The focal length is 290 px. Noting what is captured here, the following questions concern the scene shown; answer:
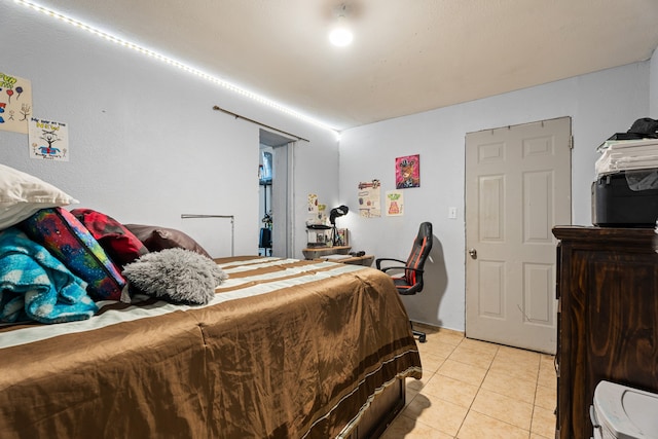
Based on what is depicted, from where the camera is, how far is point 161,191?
2.27m

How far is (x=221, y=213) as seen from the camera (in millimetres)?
2701

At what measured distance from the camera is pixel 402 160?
11.6 ft

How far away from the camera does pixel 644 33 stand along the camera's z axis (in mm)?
1974

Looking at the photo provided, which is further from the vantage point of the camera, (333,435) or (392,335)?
(392,335)

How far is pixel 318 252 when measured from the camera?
11.5 ft

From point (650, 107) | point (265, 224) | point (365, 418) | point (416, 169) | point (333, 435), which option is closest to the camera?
point (333, 435)

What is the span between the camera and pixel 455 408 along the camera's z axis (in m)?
1.87

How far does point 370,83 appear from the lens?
107 inches

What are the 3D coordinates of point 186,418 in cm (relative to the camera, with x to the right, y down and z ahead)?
(-39, 54, 78)

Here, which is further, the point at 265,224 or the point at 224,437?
the point at 265,224

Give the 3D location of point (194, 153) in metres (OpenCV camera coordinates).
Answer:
(-1.17, -0.57, 2.50)

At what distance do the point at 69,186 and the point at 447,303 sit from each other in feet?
11.4

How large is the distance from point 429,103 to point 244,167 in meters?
2.11

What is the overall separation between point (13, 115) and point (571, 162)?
13.5 feet

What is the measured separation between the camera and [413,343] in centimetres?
186

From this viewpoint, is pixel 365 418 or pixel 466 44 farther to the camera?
pixel 466 44

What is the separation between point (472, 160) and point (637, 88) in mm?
1294

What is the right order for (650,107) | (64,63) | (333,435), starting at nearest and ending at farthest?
(333,435), (64,63), (650,107)

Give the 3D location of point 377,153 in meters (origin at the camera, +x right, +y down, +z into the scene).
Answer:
(0.64, -0.86, 3.75)

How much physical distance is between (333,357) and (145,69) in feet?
8.03

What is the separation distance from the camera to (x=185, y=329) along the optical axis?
843mm

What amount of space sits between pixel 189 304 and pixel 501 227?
292cm
